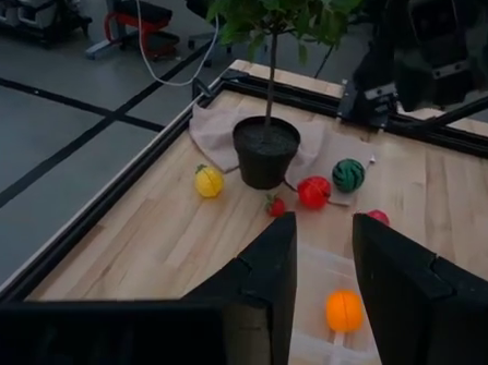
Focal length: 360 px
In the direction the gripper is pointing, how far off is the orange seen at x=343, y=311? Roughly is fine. 11 inches.
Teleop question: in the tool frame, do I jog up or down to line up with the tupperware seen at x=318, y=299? Down.
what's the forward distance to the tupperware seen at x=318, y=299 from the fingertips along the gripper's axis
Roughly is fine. 13 inches.
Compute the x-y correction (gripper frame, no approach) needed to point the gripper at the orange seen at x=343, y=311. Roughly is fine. 2 inches to the right; 10 inches down.
